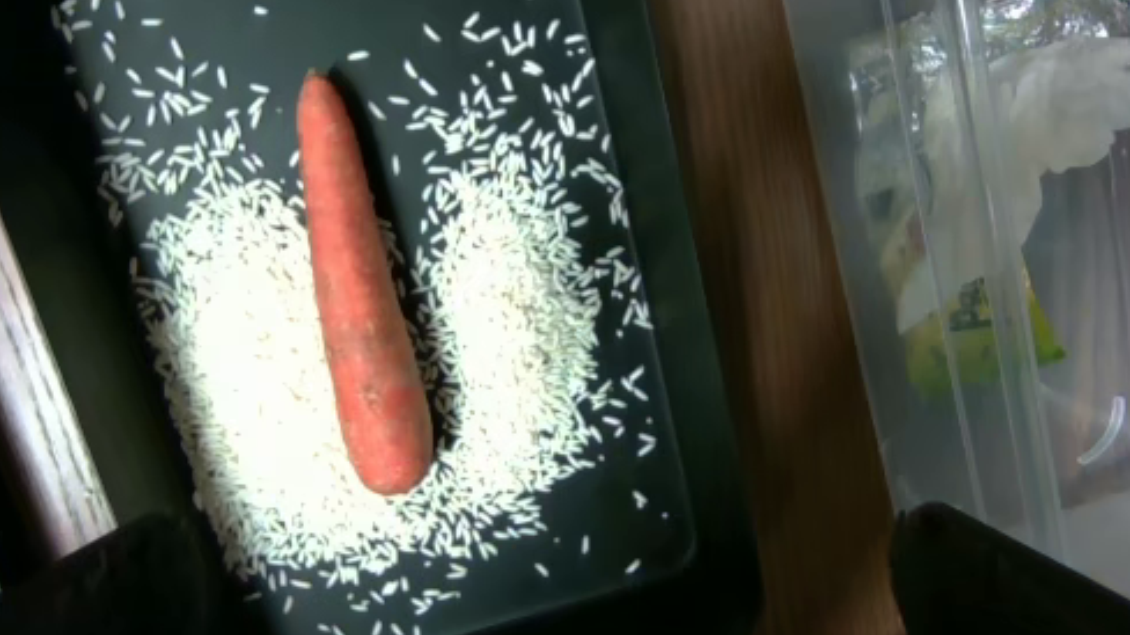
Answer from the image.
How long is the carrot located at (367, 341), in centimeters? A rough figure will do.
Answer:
It comes to about 14 cm.
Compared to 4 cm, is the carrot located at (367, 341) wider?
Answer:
no
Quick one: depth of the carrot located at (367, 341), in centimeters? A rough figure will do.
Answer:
The depth is 24 cm.
